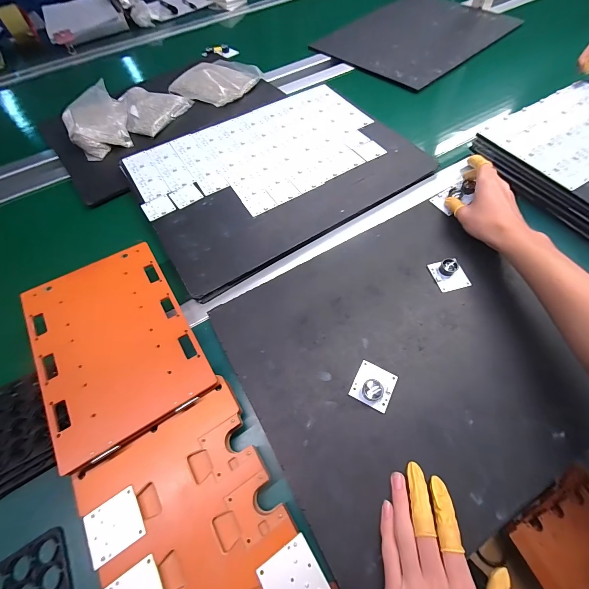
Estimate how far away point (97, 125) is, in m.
0.571
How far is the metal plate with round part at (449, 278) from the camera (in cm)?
40.4
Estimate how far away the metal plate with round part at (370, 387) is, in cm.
33.4
